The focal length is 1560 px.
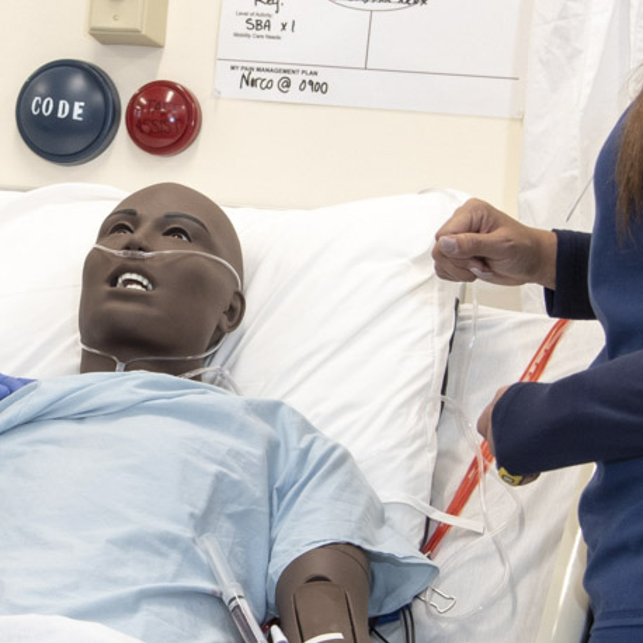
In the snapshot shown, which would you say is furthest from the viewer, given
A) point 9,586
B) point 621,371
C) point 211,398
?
point 211,398

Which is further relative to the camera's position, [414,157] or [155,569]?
[414,157]

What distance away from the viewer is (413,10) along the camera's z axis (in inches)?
100.0

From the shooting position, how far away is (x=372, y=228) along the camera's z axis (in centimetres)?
231

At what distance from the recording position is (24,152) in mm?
2620

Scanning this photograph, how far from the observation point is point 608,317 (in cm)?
139

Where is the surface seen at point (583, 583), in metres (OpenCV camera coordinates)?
(0.24, 0.25, 1.52)

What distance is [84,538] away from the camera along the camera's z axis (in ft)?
5.59

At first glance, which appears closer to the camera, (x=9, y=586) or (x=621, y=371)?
(x=621, y=371)

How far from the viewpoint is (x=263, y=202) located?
2.56 m

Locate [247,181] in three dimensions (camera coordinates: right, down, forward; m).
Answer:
(-0.12, -0.23, 2.57)

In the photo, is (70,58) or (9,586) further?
(70,58)

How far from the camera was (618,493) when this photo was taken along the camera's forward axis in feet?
4.51

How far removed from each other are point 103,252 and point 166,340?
0.16 metres

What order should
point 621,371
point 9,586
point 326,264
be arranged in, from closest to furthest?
point 621,371 → point 9,586 → point 326,264

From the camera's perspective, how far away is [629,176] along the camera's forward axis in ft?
4.40

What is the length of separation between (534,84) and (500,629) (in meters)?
0.83

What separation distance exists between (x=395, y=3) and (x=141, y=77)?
17.2 inches

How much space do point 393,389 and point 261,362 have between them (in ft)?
0.66

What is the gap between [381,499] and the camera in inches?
80.2

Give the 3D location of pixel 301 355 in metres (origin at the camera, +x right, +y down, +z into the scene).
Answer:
(-0.03, 0.05, 2.22)

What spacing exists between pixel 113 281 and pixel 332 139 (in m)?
0.57

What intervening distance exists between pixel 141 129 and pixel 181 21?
0.66 feet
